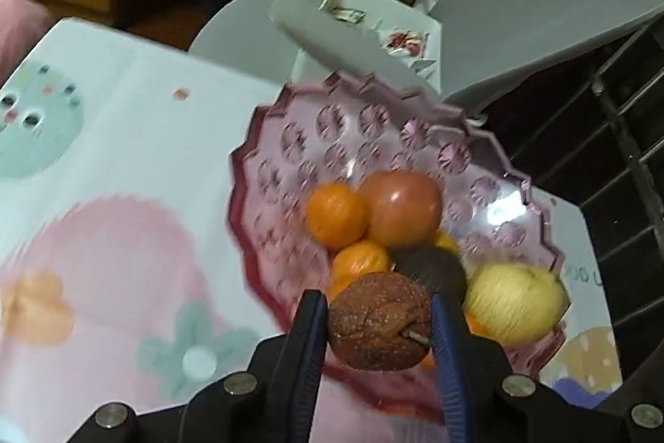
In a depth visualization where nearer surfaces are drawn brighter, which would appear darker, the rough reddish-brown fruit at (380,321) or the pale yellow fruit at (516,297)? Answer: the pale yellow fruit
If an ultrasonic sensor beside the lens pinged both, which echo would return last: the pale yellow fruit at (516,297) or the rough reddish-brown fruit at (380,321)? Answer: the pale yellow fruit
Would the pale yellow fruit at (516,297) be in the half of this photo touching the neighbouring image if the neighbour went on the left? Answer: no
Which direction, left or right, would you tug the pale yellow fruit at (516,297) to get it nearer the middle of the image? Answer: left
